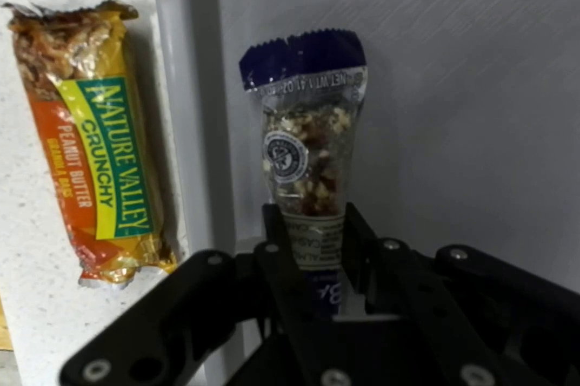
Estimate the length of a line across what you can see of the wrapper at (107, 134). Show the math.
Real size ≈ 3.9 cm
Edge pixels: (44, 148), (145, 127)
Apparent size = √((145 - 44)² + (148 - 127)²) = 103 px
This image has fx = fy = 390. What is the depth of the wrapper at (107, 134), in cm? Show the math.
Distance from the camera = focal length · real size / apparent size = 390 · 3.9 / 103 = 14.8 cm
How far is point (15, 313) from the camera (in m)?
0.224
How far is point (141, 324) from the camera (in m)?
0.092
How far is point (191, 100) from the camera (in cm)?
14.7
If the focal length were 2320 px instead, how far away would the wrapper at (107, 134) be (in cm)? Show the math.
Distance from the camera = focal length · real size / apparent size = 2320 · 3.9 / 103 = 87.8 cm
